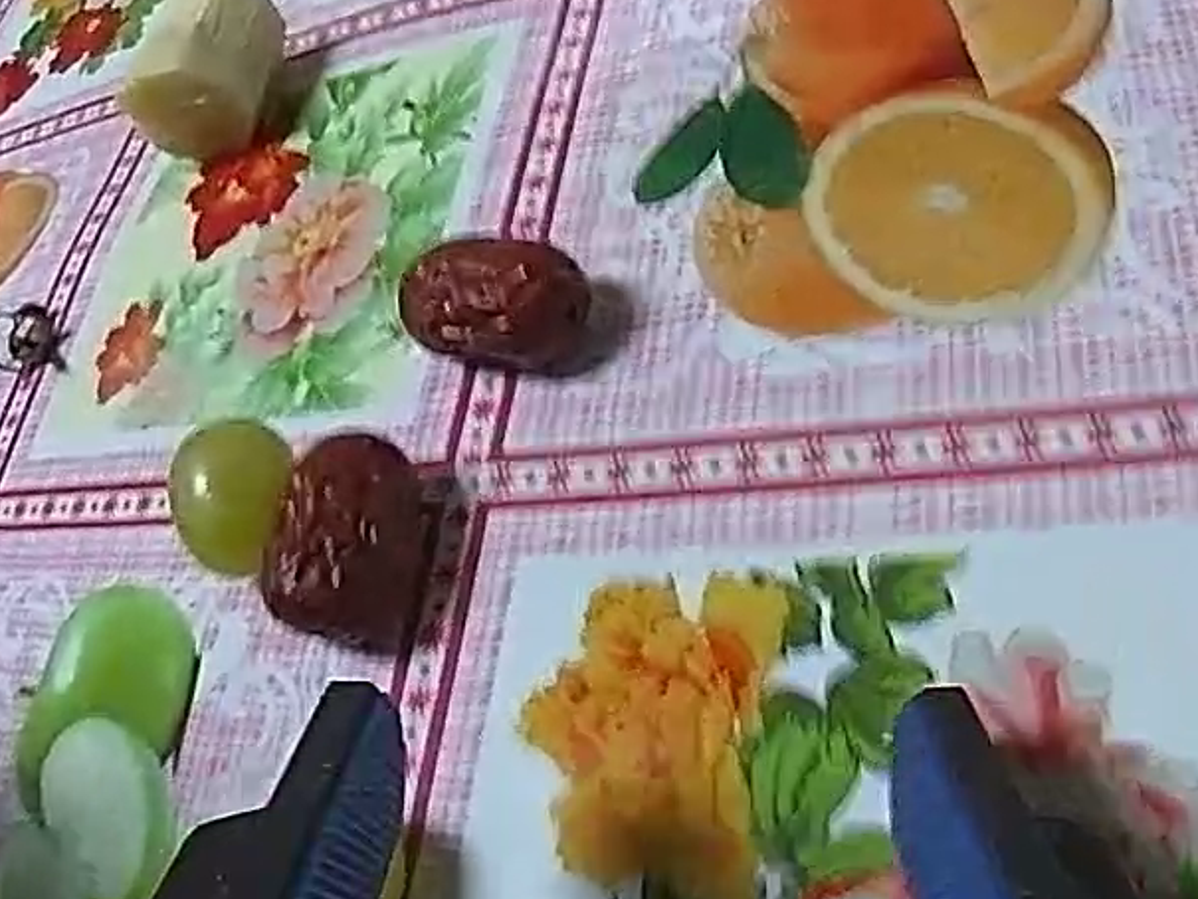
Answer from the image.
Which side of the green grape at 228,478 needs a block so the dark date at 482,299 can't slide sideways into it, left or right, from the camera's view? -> right
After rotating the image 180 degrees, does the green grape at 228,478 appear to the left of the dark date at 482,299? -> no
